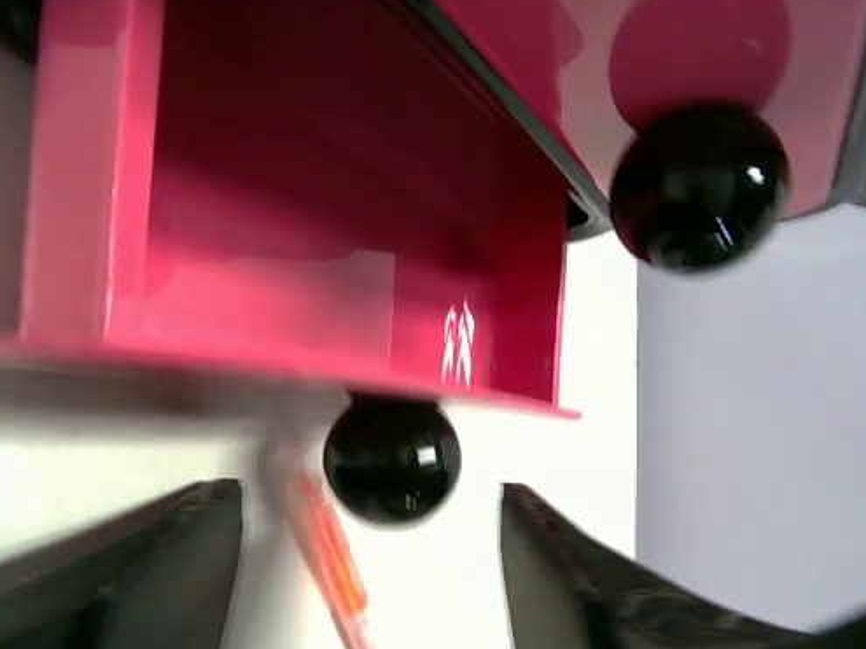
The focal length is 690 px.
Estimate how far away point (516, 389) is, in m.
0.23
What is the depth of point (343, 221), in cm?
17.0
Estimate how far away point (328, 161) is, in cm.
16.1
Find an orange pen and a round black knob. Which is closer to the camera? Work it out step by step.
Orange pen: at (314, 522), depth ≈ 18.1 cm
Round black knob: at (698, 184), depth ≈ 11.8 cm
Compare the depths: 11.8 < 18.1
Answer: round black knob
